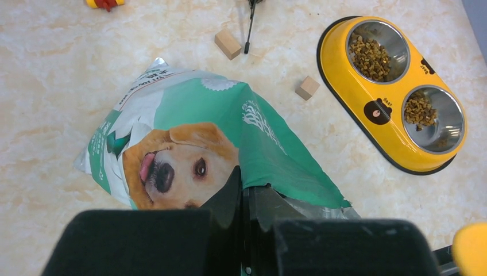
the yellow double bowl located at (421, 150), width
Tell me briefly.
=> It's about 19.0 cm across.
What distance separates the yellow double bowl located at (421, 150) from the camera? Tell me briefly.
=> Looks like 46.7 cm.
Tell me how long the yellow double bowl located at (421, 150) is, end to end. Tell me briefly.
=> Around 37.1 cm, longest side.
